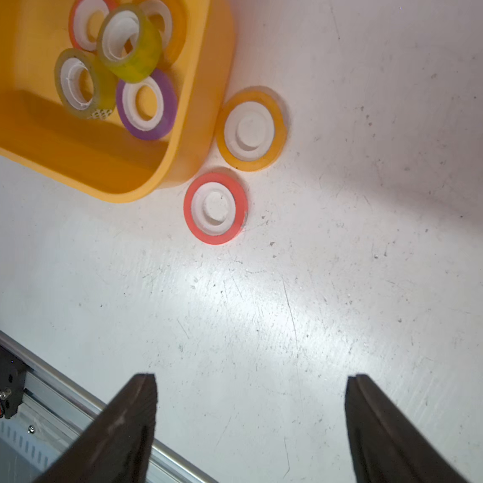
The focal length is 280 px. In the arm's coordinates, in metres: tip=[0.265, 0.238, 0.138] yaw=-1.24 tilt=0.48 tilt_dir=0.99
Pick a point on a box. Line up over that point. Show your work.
Box: pixel (198, 124)
Spot straight below the gripper: (312, 286)
Error right in the image ≈ -0.072 m
Error up in the image ≈ 0.108 m
Image right, in the arm's axes = (cos(yaw), sin(yaw)) = (cos(-1.24), sin(-1.24)) = (0.325, -0.946)
Image up, in the arm's axes = (-sin(yaw), cos(yaw)) = (0.946, 0.325)
Move = error right * image right + error up * image up = -0.072 * (0.325, -0.946) + 0.108 * (0.946, 0.325) = (0.079, 0.103) m
New position = tip + move = (0.265, 0.238) + (0.079, 0.103) = (0.344, 0.341) m
Distance to move = sqrt(0.079^2 + 0.103^2) = 0.130 m
Lined up before moving (within 0.02 m)? 0.130 >= 0.02, so no
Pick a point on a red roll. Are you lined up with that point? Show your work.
Red roll: pixel (215, 209)
Spot straight below the gripper: (312, 286)
Error right in the image ≈ -0.079 m
Error up in the image ≈ 0.054 m
Image right, in the arm's axes = (cos(yaw), sin(yaw)) = (cos(-1.24), sin(-1.24)) = (0.325, -0.946)
Image up, in the arm's axes = (-sin(yaw), cos(yaw)) = (0.946, 0.325)
Move = error right * image right + error up * image up = -0.079 * (0.325, -0.946) + 0.054 * (0.946, 0.325) = (0.025, 0.092) m
New position = tip + move = (0.265, 0.238) + (0.025, 0.092) = (0.290, 0.330) m
Distance to move = sqrt(0.025^2 + 0.092^2) = 0.095 m
Lined up (within 0.02 m)? 0.095 >= 0.02, so no
